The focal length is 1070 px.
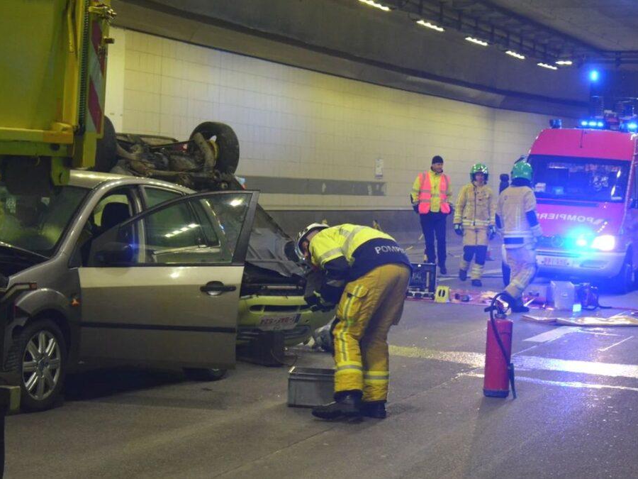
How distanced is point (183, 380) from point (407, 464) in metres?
3.11

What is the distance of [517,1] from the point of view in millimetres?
24339

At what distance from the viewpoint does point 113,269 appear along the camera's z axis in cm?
804

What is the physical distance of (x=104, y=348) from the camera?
25.9ft

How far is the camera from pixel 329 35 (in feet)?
77.4

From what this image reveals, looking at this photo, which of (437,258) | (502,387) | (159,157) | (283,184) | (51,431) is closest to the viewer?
(51,431)

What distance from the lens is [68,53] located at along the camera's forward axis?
5916mm

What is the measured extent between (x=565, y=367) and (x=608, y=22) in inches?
776

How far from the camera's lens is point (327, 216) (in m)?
25.6

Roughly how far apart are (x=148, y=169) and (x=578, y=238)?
7813 mm

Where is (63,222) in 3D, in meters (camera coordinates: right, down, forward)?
(-1.96, -0.13, 8.20)

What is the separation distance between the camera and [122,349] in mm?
7922

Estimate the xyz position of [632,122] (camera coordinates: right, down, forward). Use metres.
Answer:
(5.55, -2.07, 18.76)

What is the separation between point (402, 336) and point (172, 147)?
330cm

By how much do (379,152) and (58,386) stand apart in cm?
2122

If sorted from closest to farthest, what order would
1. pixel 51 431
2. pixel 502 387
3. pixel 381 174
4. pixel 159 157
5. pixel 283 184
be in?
pixel 51 431, pixel 502 387, pixel 159 157, pixel 283 184, pixel 381 174

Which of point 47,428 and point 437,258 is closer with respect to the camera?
point 47,428

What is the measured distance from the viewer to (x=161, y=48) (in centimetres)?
2006

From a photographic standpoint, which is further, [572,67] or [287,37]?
[572,67]

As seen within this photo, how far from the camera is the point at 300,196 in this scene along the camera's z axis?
2474 cm

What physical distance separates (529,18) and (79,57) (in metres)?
22.6

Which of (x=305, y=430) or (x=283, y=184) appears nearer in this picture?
(x=305, y=430)

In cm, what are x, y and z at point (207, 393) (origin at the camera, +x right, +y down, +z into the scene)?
(-89, 123, 854)
